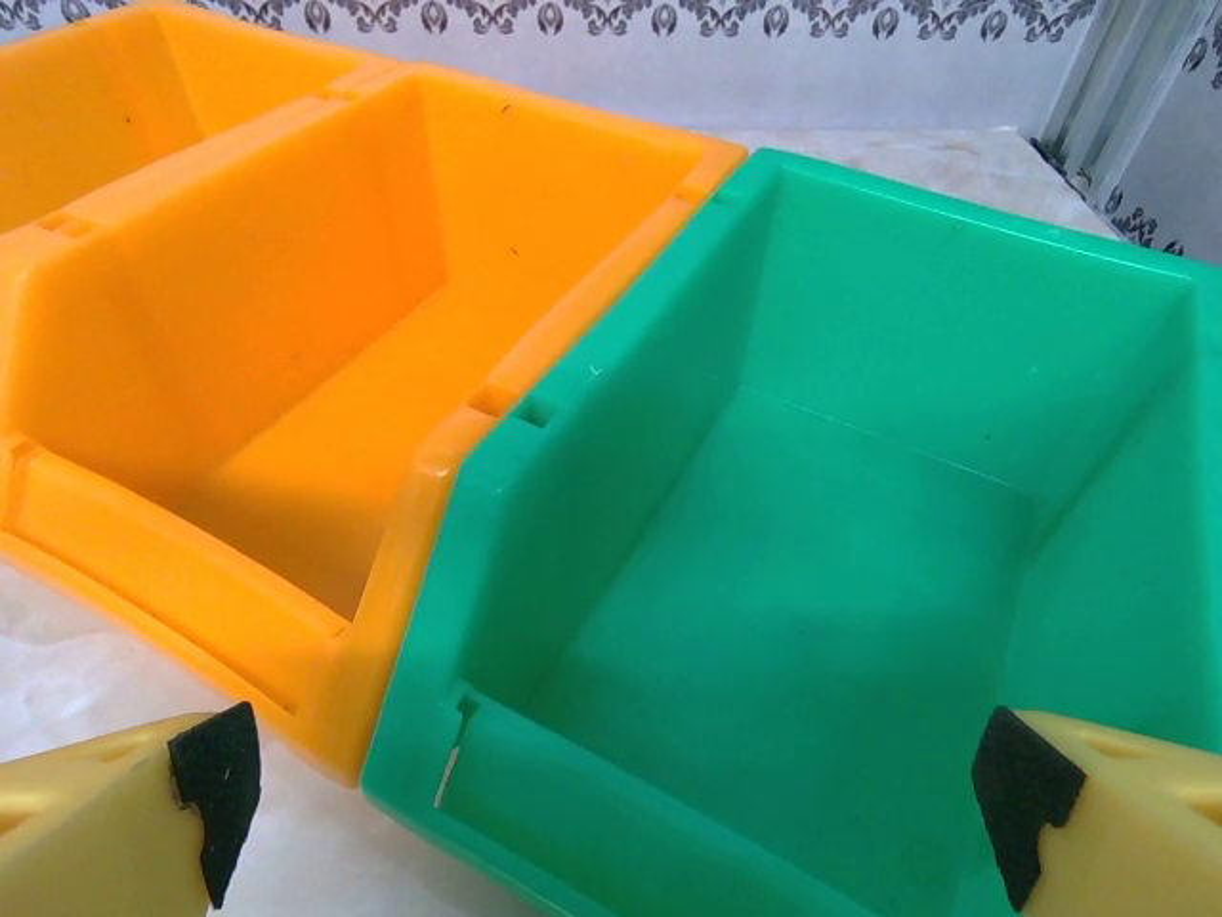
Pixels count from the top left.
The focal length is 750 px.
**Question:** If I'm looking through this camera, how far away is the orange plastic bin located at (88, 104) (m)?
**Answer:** roughly 0.266 metres

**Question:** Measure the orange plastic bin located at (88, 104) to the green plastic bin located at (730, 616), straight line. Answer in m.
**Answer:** roughly 0.284 metres

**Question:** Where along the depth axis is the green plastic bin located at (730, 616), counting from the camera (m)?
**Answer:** roughly 0.197 metres

